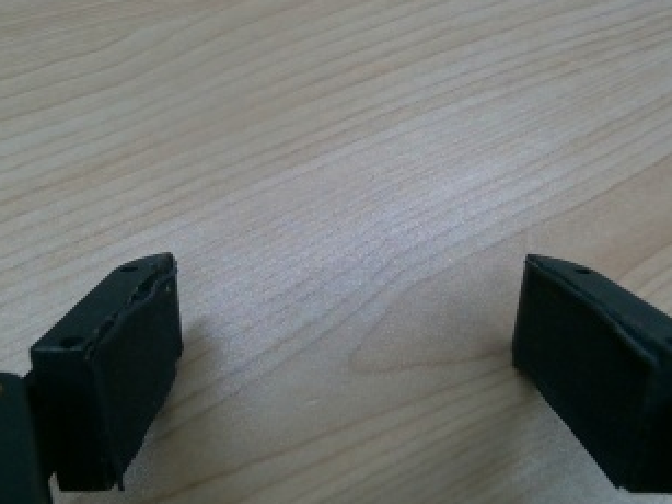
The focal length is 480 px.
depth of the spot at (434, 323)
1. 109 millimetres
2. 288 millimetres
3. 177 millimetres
1
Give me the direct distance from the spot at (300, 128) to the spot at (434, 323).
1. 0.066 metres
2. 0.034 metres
1
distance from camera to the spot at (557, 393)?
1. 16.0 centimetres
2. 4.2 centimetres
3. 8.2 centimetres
3
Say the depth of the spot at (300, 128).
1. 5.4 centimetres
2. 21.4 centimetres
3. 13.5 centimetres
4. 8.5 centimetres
3
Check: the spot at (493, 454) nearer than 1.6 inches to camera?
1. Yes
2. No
2
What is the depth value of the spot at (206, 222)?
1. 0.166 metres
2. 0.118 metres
2
